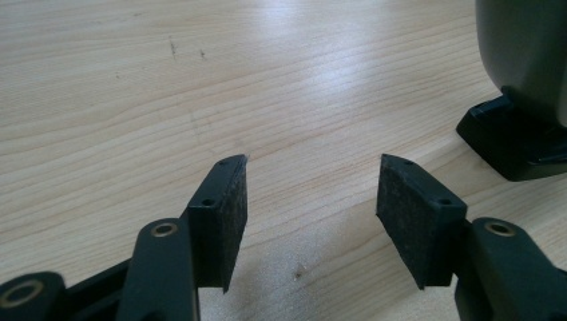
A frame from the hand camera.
- what depth is the spot at pixel (451, 260) at
Measure in inches. Roughly is fine.
- The range from the camera to the spot at pixel (451, 260) is 3 inches.
- Any idea how far the stapler at (518, 134) is from the spot at pixel (325, 301) (inches)? Roughly is fine.
- Measured point to point, the stapler at (518, 134) and the spot at pixel (325, 301) are 5 inches apart.
- checking depth order, the spot at pixel (338, 229) or the spot at pixel (302, 111) nearer the camera?
- Between the spot at pixel (302, 111) and the spot at pixel (338, 229), the nearer to the camera turns out to be the spot at pixel (338, 229).
- Which object, the stapler at (518, 134) or the spot at pixel (325, 301), has more distance to the camera?
- Comparing the stapler at (518, 134) with the spot at pixel (325, 301), the object at greater depth is the stapler at (518, 134).
- Let me know the depth of the spot at pixel (42, 262). Measure in inches. Roughly is fine.
- The scene depth at the spot at pixel (42, 262) is 5 inches.
- What's the depth of the spot at pixel (96, 174) in this frame (inches)? Roughly is fine.
- Relative to the camera, the spot at pixel (96, 174) sits at a depth of 6 inches.
